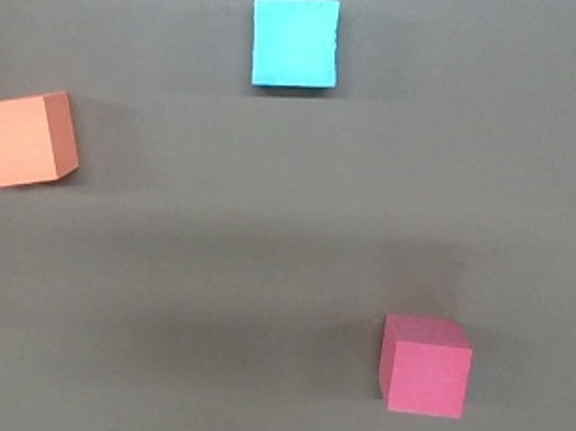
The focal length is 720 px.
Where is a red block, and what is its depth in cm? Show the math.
Location: (426, 353)
Opposite edges: (420, 412), (430, 318)
Span in the image = √((430 − 420)² + (412 − 318)²) = 95 px
Actual span ≈ 7.5 cm
Distance = focal length × actual span / span in the image = 720 × 7.5 / 95 = 56.8 cm
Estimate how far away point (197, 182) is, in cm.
58.9
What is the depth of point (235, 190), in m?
0.589
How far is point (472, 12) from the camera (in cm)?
55.2
